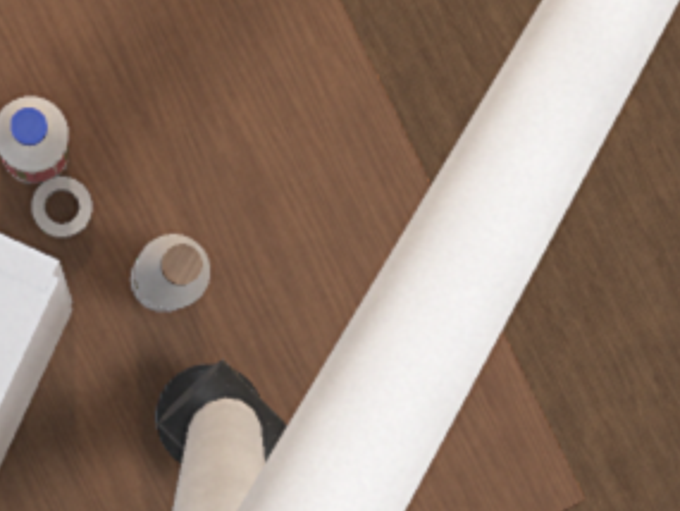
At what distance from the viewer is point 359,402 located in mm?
489

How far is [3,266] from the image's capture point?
1.826 ft

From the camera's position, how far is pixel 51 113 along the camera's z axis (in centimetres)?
103.1

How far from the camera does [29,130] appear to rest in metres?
0.998

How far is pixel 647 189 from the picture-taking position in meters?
2.124

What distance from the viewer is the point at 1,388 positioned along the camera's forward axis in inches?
21.77

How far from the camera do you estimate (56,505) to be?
1.110 m
